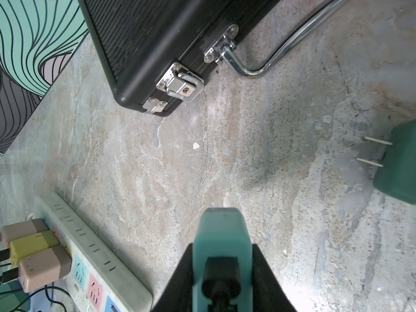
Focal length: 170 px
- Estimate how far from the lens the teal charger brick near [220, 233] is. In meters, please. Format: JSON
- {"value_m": 0.075}
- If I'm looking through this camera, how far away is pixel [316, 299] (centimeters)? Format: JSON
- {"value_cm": 13.1}
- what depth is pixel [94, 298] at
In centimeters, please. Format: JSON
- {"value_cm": 24.1}
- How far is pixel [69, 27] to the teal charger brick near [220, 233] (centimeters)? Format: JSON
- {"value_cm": 44.2}
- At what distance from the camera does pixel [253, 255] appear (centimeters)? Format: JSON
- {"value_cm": 8.1}
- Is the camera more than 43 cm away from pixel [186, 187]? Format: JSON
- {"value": false}
